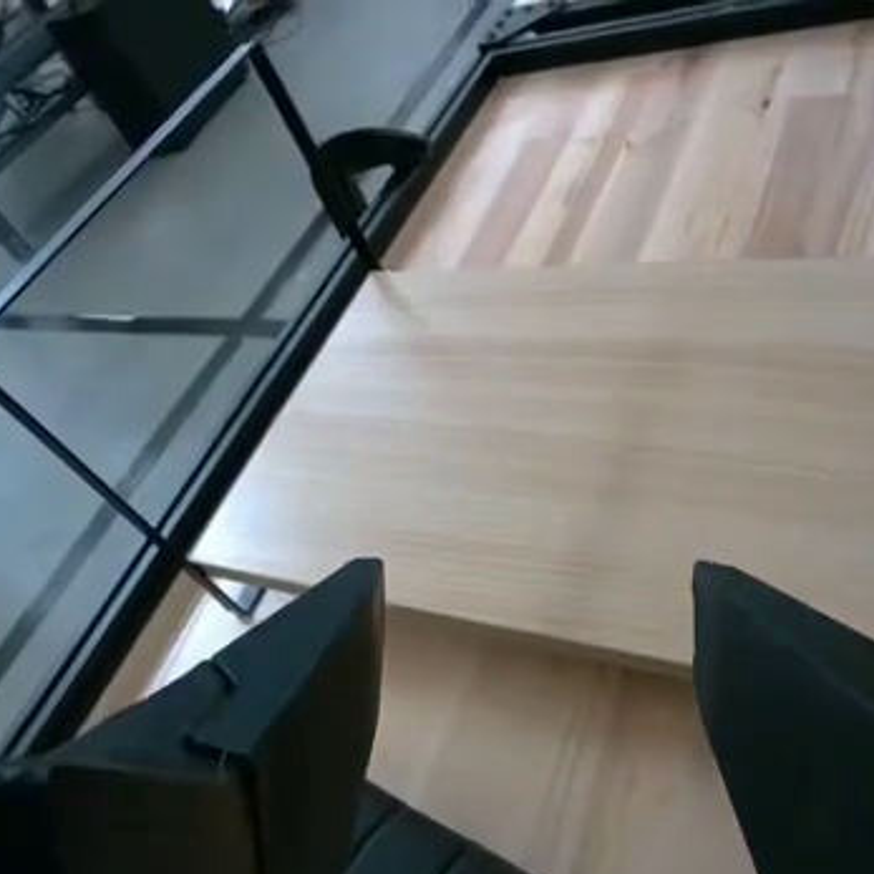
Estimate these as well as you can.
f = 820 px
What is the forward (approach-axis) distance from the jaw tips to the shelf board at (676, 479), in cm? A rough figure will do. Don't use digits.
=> Nineteen centimetres
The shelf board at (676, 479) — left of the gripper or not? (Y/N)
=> N
